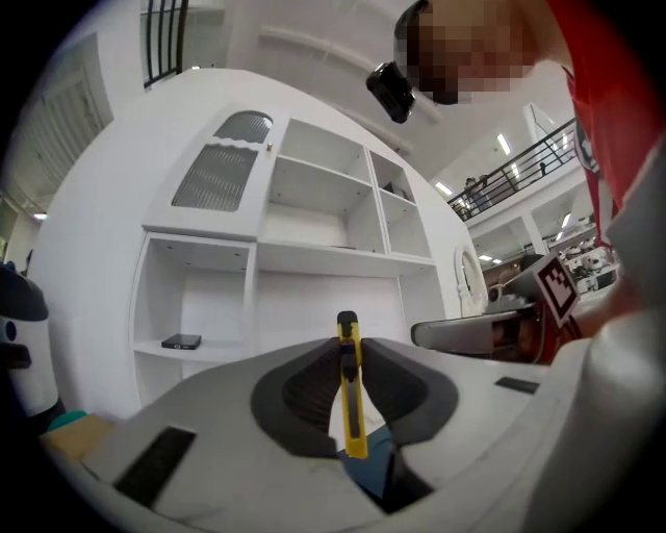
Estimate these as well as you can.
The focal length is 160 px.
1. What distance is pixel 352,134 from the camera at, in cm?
106 cm.
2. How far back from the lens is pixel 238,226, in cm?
30 cm, roughly.
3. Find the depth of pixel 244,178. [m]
0.33 m.
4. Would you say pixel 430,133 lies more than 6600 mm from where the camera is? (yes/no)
no
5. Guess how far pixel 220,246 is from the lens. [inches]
I'd estimate 11 in.
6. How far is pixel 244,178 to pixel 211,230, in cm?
It comes to 16 cm.
